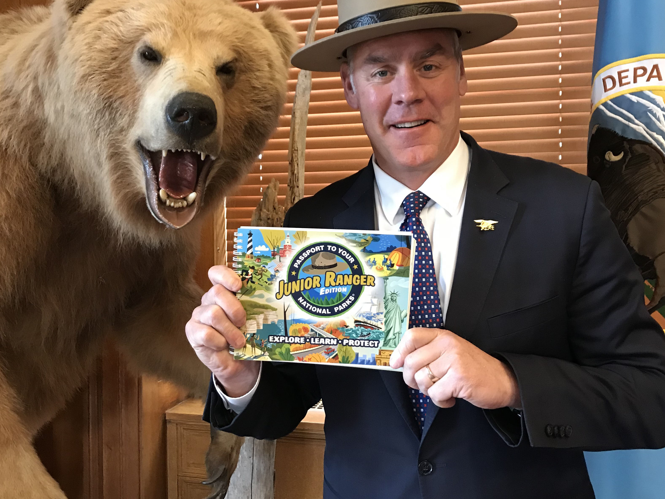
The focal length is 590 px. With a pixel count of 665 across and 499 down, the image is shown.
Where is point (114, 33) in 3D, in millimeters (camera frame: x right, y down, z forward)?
(-417, -413, 1097)

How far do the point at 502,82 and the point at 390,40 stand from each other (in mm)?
1213

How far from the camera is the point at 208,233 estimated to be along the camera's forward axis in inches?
90.8

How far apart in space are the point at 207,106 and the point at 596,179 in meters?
1.13

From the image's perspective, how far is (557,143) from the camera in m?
2.14

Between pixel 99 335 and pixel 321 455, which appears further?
pixel 321 455

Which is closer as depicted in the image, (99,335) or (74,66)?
(74,66)

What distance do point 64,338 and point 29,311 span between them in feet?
0.40

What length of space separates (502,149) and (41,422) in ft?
5.66

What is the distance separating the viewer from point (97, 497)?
1.95 m

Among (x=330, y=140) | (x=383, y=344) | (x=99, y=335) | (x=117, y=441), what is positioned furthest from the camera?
(x=330, y=140)

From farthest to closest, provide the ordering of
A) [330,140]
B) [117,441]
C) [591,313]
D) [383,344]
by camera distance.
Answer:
[330,140] > [117,441] > [591,313] > [383,344]

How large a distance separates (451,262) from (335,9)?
1.55 metres

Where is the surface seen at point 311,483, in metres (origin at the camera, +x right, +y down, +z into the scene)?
(-0.07, 0.80, 2.05)

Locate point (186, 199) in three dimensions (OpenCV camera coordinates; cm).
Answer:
(-28, -10, 110)

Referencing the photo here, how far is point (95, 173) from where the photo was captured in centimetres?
115

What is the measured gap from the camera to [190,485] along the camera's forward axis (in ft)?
7.08

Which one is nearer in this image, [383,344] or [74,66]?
[383,344]

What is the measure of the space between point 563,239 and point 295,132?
0.84m

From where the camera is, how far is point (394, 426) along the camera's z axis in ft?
3.45

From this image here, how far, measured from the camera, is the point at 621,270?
104 cm

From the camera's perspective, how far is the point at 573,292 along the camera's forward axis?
106cm

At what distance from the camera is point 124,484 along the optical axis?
199 centimetres
